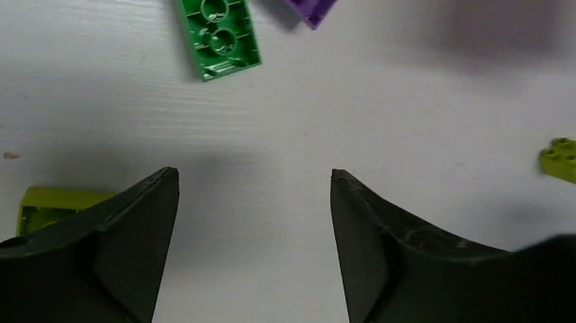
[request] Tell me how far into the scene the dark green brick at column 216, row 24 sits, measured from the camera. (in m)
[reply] 0.184 meters
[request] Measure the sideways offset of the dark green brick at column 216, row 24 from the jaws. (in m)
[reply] 0.020 meters left
